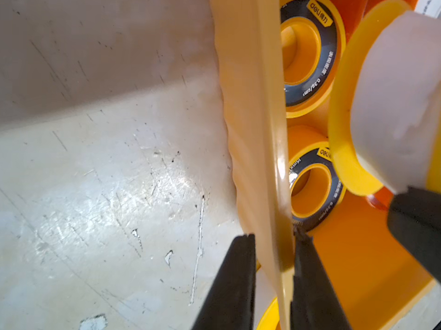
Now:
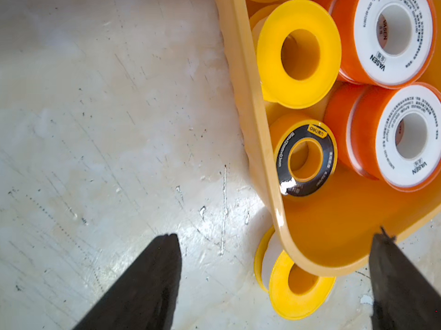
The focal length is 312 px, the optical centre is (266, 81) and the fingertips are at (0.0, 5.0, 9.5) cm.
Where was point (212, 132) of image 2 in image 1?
[187, 155]
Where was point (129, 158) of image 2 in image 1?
[57, 199]
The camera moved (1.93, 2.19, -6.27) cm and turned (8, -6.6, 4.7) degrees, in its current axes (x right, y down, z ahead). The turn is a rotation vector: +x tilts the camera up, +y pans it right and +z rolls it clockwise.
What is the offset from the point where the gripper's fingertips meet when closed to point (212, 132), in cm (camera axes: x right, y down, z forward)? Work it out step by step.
In image 1: (187, 155)
Lens distortion: small
Without the rotation = (187, 155) rotated by (-8, 6.6, -4.7) degrees = (230, 206)
Parallax in y = 206 - 132 = 74 px
Pixels from centre = 206 - 81 = 125 px
Depth = (focal length · move down - pixels from centre · move ahead) / parallax = (312 · 2.19 - 125 · (-6.27)) / 74 = (683.28 - (-783.75)) / 74 = 1467.03 / 74 = 19.8 cm
Right of the camera ≈ -3.5 cm
Down from the camera ≈ 3.1 cm
From the fingertips = (right, down, depth) - fingertips = (-3.5, 3.1, 19.8) - (0.0, 5.0, 9.5) = (-3.5, -1.9, 10.3) cm
Between the fingers? no
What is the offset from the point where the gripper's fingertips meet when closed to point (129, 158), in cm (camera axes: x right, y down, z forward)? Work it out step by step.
In image 1: (57, 199)
Lens distortion: small
Without the rotation = (57, 199) rotated by (-8, 6.6, -4.7) degrees = (106, 258)
Parallax in y = 258 - 158 = 100 px
Pixels from centre = 258 - 81 = 177 px
Depth = (focal length · move down - pixels from centre · move ahead) / parallax = (312 · 2.19 - 177 · (-6.27)) / 100 = (683.28 - (-1109.79)) / 100 = 1793.07 / 100 = 17.9 cm
Right of the camera ≈ -7.9 cm
Down from the camera ≈ 4.2 cm
From the fingertips = (right, down, depth) - fingertips = (-7.9, 4.2, 17.9) - (0.0, 5.0, 9.5) = (-7.9, -0.8, 8.4) cm
Between the fingers? no
